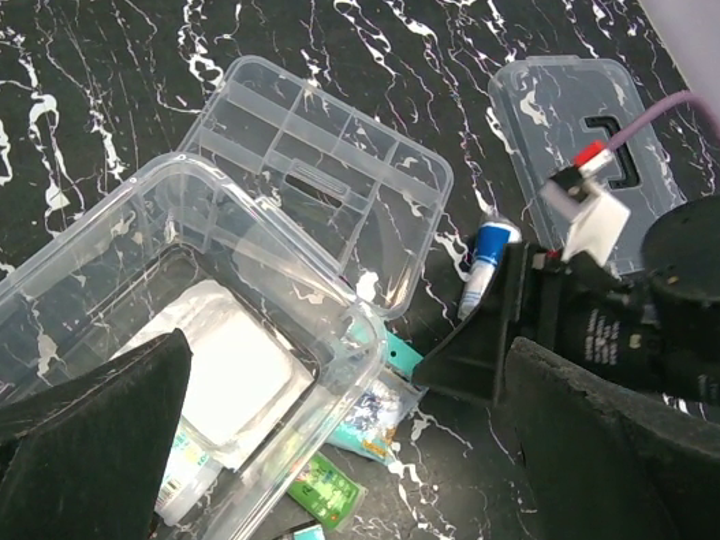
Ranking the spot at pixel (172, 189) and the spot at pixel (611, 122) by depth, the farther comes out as the spot at pixel (611, 122).
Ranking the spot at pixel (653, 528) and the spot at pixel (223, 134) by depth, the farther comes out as the spot at pixel (223, 134).
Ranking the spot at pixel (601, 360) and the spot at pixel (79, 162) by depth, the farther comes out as the spot at pixel (79, 162).
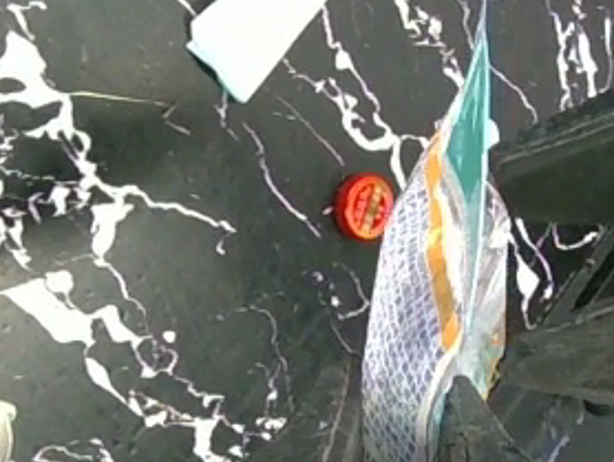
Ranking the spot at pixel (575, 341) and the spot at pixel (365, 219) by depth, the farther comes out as the spot at pixel (365, 219).
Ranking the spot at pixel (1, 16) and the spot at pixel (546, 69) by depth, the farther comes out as the spot at pixel (546, 69).
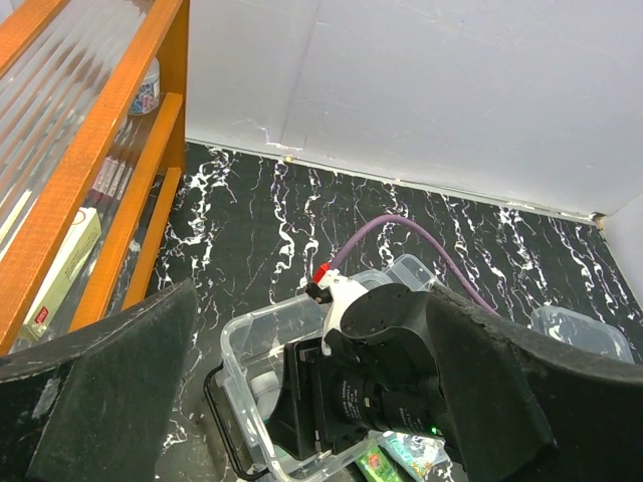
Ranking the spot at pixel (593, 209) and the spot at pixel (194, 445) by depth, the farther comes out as the spot at pixel (593, 209).
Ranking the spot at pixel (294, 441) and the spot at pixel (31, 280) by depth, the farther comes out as the spot at pixel (294, 441).
